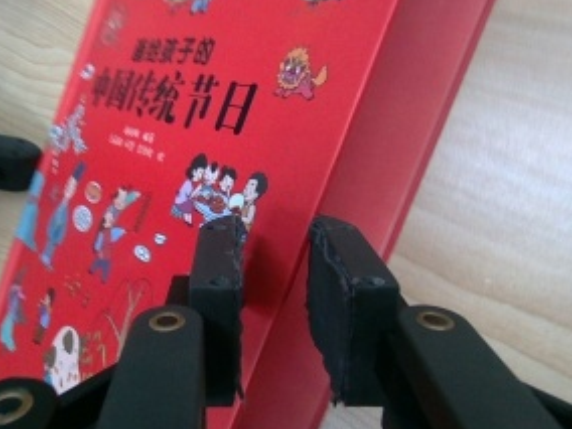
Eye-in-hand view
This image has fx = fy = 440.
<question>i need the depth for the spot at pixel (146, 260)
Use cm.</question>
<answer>about 15.8cm</answer>
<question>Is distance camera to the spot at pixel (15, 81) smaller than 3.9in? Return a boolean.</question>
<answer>false</answer>
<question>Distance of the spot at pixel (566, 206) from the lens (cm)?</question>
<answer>about 15.2cm</answer>
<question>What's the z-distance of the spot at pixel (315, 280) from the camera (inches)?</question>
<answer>about 3.8in</answer>
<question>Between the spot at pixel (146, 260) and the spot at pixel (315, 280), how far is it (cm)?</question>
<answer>about 8.5cm</answer>
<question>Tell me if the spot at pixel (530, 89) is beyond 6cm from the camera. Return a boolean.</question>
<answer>true</answer>
